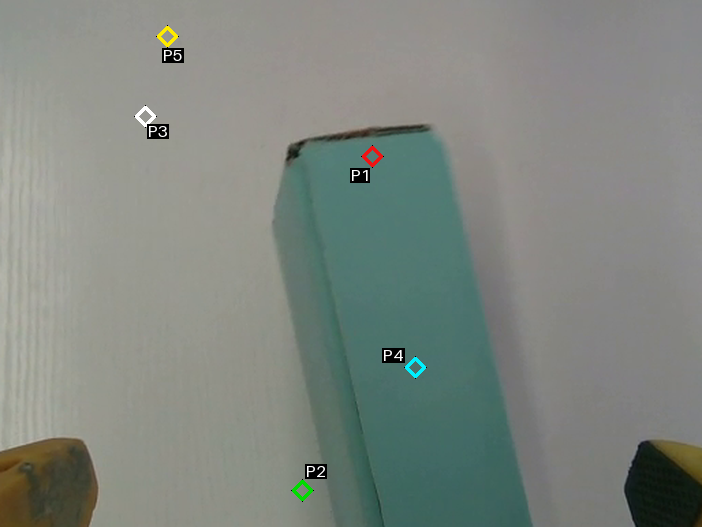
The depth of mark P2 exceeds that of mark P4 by 10 centimeters.
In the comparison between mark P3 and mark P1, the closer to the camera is mark P1.
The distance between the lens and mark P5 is 25 centimeters.
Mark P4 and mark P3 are 18 centimeters apart.
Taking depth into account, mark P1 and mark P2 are 16 centimeters apart.
